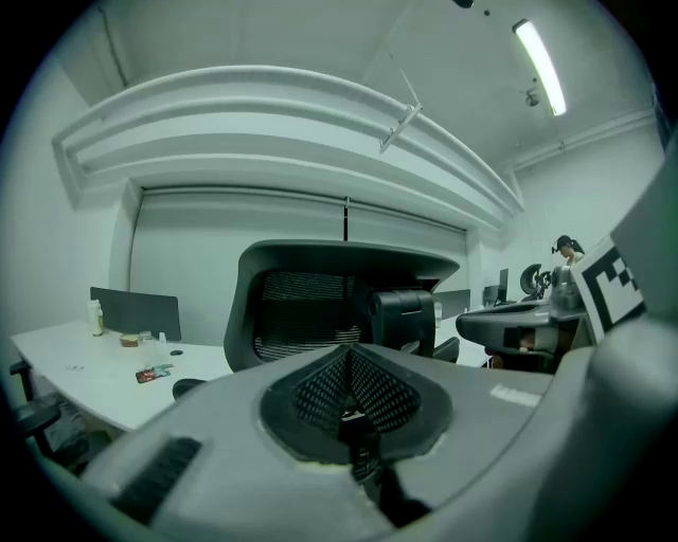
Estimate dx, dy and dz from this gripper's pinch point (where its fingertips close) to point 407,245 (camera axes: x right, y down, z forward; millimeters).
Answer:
(605, -286, 1324)

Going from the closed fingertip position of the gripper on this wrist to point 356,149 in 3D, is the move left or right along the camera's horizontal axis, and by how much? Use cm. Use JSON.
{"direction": "right", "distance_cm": 9.2}

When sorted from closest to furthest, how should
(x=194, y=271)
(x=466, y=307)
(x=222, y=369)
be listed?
(x=222, y=369), (x=194, y=271), (x=466, y=307)

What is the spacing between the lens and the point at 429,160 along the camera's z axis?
0.963 metres

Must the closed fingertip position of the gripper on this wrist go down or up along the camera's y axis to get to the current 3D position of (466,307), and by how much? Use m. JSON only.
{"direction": "down", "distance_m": 0.342}

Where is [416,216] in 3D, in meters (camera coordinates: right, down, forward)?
(0.753, -0.539, 1.484)

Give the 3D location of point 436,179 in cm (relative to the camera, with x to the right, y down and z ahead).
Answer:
(87.7, -83.8, 123.7)

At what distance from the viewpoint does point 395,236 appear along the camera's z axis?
1.391 m

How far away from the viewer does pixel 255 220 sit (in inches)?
40.10

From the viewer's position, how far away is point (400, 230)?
4.650ft

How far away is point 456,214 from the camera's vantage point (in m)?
1.487

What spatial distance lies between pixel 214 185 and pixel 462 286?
2.696m

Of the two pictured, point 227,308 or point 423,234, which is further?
point 423,234

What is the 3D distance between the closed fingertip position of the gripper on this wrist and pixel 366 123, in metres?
1.110

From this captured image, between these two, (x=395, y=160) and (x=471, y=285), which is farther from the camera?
(x=471, y=285)

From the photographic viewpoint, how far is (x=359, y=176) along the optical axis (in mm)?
1121

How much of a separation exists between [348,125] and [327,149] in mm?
229

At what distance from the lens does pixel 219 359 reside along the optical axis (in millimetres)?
597

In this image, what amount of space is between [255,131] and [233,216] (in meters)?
0.584

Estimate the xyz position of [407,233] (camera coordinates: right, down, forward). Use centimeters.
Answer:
(62.2, -34.8, 144.3)

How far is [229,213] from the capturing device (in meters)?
0.955

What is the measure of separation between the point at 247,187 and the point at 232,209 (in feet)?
0.620

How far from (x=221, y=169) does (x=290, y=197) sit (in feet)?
1.697

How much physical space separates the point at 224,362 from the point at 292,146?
4.261 ft

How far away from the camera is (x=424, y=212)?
1.445m

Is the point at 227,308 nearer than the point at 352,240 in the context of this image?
Yes

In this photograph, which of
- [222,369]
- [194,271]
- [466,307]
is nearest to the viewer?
[222,369]
